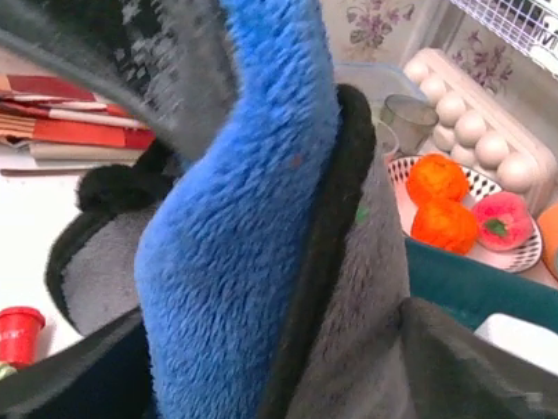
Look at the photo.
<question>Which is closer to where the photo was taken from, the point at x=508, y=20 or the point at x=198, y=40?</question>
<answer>The point at x=198, y=40 is nearer the lens.</answer>
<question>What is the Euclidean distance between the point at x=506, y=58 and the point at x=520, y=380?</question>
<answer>About 0.789 meters.</answer>
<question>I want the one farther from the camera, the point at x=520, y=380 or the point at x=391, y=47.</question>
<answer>The point at x=391, y=47 is farther.</answer>
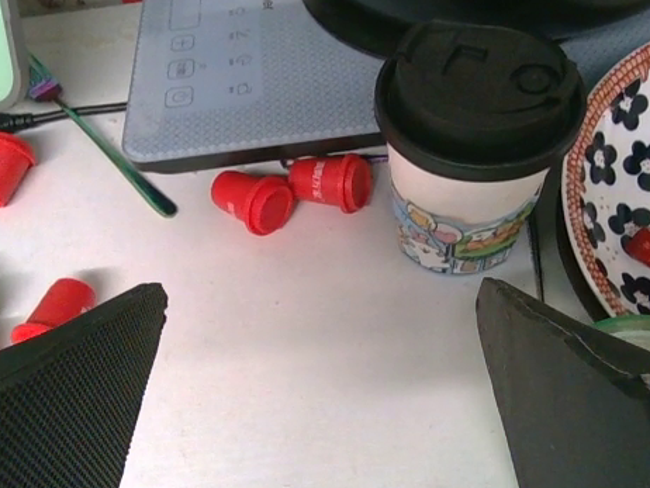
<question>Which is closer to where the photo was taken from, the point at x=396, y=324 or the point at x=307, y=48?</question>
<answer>The point at x=396, y=324 is nearer the lens.</answer>
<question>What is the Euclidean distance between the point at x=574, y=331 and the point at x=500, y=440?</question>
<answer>About 0.181 meters.</answer>
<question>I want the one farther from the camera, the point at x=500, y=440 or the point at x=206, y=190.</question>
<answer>The point at x=206, y=190 is farther.</answer>
